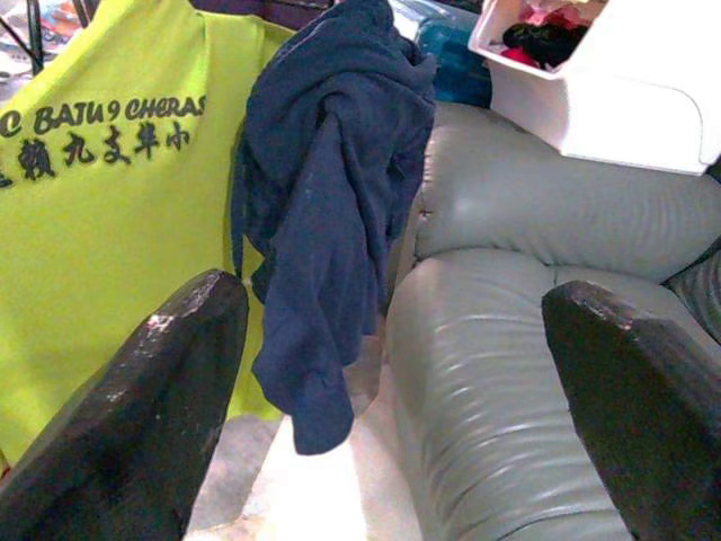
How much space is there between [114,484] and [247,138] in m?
0.326

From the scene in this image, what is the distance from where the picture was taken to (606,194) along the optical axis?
763mm

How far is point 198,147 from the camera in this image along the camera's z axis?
39.7 cm

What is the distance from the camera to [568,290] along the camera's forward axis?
0.094 m

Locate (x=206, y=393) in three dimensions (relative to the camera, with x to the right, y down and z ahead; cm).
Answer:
(-2.7, 2.2, 7.8)

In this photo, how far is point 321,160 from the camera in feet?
1.014

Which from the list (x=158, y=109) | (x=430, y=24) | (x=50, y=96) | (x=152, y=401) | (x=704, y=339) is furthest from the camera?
(x=430, y=24)

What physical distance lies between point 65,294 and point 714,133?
39.50 inches

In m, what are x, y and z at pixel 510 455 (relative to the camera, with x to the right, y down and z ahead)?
(0.156, 0.195, 0.471)

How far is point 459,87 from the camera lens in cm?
98.7

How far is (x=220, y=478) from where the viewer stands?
84.0 cm

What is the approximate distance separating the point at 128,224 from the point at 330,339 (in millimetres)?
193

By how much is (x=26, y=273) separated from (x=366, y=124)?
0.262 metres

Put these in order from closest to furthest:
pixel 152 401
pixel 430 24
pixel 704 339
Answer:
pixel 152 401 → pixel 704 339 → pixel 430 24

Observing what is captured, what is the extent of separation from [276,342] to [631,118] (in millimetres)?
740

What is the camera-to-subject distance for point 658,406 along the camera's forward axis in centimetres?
6.7

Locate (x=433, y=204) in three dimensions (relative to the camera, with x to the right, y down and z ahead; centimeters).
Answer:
(11.1, -9.8, 70.2)

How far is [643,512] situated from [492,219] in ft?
2.184

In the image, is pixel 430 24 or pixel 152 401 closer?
pixel 152 401

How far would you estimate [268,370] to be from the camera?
309mm

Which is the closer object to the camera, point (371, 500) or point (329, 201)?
point (329, 201)

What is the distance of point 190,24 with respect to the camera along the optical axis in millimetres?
348

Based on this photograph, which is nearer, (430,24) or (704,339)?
(704,339)
